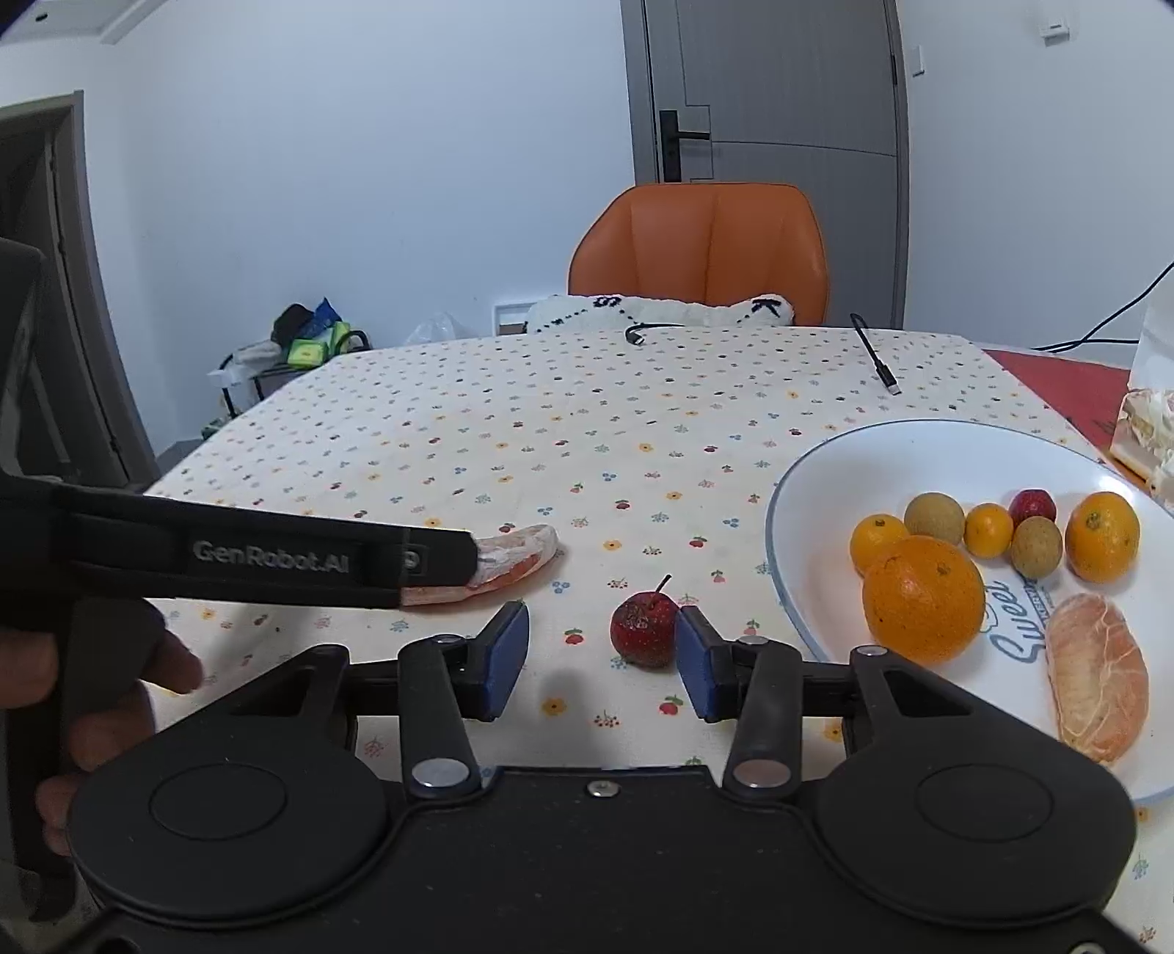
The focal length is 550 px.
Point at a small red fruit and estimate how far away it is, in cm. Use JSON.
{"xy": [642, 624], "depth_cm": 17.4}
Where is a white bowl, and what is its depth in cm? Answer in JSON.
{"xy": [874, 468], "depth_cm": 22.4}
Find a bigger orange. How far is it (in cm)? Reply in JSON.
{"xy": [923, 594], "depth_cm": 14.2}
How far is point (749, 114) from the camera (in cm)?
135.6
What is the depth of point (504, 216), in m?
1.616
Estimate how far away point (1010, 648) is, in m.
0.152
